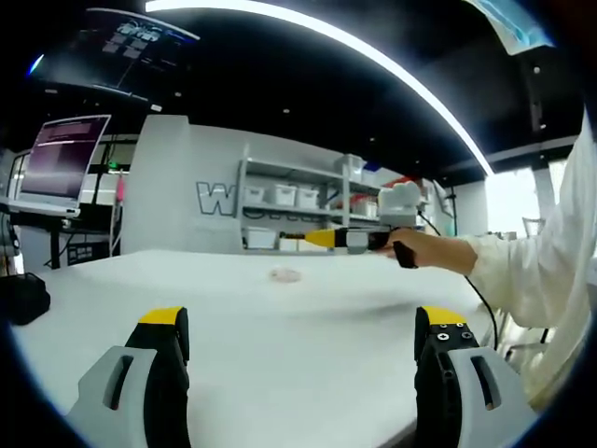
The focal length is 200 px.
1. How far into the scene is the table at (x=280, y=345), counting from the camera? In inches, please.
7.2
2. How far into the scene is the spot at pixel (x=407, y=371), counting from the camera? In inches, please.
4.7
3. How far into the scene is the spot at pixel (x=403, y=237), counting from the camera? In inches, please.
11.6
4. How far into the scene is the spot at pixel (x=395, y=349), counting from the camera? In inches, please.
6.4
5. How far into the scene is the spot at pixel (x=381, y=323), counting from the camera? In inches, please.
9.4
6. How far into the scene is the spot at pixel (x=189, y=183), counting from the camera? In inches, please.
90.1
